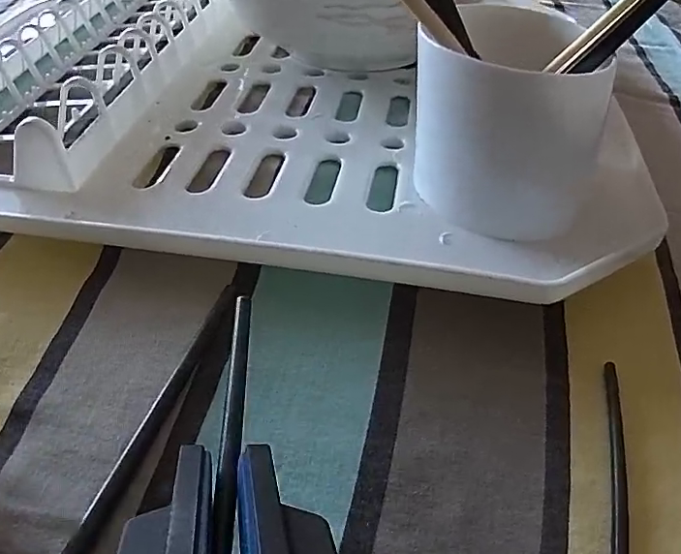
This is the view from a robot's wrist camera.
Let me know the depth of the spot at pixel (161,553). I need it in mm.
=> around 79 mm
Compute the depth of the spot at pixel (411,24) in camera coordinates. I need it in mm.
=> around 250 mm
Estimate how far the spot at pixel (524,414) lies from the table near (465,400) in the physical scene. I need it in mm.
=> around 18 mm
